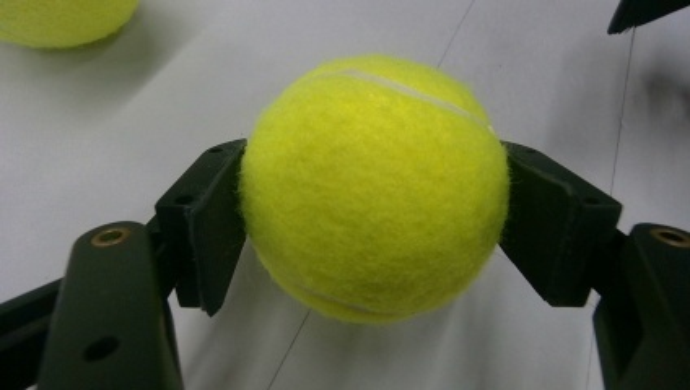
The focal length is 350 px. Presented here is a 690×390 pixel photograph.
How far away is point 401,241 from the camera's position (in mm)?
70

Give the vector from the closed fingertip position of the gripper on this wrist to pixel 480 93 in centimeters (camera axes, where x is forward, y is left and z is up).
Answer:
(6.0, -6.0, 4.4)

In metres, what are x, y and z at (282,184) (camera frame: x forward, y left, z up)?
(0.075, 0.013, 0.002)

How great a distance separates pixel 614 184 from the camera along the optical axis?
6.22 inches

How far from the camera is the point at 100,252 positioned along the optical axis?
0.216ft

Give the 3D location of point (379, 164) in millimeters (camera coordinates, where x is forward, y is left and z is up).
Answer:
(69, -7, 6)

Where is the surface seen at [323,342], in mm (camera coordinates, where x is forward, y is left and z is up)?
(106, 7, -44)

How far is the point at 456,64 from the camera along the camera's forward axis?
0.173 m

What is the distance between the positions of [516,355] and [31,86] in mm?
191

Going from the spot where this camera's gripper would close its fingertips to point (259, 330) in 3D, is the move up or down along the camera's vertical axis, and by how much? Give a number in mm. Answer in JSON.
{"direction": "down", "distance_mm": 45}

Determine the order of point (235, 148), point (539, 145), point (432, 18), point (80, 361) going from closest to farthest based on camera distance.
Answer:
point (80, 361)
point (235, 148)
point (539, 145)
point (432, 18)

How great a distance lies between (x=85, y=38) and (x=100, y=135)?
0.113ft

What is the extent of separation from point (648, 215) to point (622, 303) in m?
0.120

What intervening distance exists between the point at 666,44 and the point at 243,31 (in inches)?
9.87

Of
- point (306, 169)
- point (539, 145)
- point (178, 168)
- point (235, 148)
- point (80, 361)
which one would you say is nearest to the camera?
point (80, 361)

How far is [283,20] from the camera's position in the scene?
0.163m

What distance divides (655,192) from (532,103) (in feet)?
0.222

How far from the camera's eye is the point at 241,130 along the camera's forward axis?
5.23 inches

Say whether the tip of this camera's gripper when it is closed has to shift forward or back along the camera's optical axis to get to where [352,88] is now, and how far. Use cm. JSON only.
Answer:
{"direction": "back", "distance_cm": 3.3}

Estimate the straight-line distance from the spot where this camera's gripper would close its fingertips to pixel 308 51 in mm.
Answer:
80

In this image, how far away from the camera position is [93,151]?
11.8 cm

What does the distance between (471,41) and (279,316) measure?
0.537 feet

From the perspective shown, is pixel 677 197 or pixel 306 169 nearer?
pixel 306 169

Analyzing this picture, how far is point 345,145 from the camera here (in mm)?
70

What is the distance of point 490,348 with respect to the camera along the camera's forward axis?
4.55 inches

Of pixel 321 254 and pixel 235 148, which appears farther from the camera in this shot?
pixel 235 148

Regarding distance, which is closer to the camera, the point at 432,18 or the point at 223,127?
the point at 223,127
